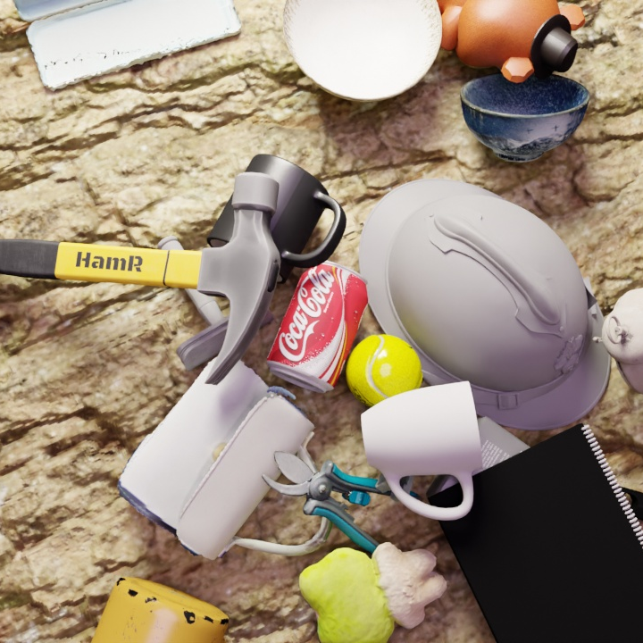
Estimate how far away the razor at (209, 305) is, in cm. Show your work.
Edge pixels: (158, 244), (222, 345)
Real span across the line of sight ≈ 10.7 cm
Span in the image = √((222 − 158)² + (345 − 244)²) = 120 px
Focal length ≈ 820 px
Distance = focal length × real span / span in the image = 820 × 10.7 / 120 = 73.1 cm
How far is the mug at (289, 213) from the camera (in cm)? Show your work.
Edge pixels: (232, 196), (332, 253)
Real span across the line of sight ≈ 10.0 cm
Span in the image = √((332 − 232)² + (253 − 196)²) = 115 px
Distance = focal length × real span / span in the image = 820 × 10.0 / 115 = 71.3 cm
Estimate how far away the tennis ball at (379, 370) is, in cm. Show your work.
Edge pixels: (345, 371), (422, 371)
Real span across the line of sight ≈ 6.7 cm
Span in the image = 422 − 345 = 77 px
Distance = focal length × real span / span in the image = 820 × 6.7 / 77 = 71.4 cm
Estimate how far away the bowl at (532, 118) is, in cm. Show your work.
Edge pixels: (460, 100), (589, 100)
Real span across the line of sight ≈ 11.9 cm
Span in the image = 589 − 460 = 129 px
Distance = focal length × real span / span in the image = 820 × 11.9 / 129 = 75.6 cm
